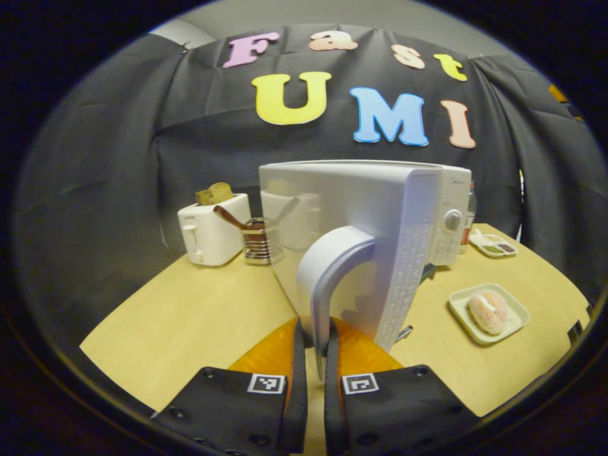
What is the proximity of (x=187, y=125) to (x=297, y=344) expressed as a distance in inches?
39.68

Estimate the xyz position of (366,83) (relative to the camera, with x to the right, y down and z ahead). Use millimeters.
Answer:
(280, -782, 690)

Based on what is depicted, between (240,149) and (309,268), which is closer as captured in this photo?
(309,268)

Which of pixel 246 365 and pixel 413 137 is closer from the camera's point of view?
pixel 246 365

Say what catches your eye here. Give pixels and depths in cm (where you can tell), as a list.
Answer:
- door handle (333,278): 9.3 cm
- utensil holder (254,243): 49.8 cm
- table (194,316): 30.3 cm
- microwave door (352,243): 9.7 cm
- toaster (212,235): 46.7 cm
- doughnut (487,310)

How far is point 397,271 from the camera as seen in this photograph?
9.1 centimetres

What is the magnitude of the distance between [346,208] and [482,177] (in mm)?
1173

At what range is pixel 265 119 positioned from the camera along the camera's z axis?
74.2 centimetres

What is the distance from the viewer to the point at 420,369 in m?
0.056

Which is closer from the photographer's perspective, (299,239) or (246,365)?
(246,365)

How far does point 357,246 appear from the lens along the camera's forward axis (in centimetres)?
9.6

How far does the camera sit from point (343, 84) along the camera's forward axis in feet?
2.301

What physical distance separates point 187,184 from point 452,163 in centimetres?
126.5

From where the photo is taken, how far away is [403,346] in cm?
22.5

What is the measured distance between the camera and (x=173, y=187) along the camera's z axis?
0.773 metres

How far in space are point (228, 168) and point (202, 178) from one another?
131mm

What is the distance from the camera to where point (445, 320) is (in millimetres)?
255

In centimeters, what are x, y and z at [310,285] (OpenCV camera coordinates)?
(0.3, 3.2, 9.5)
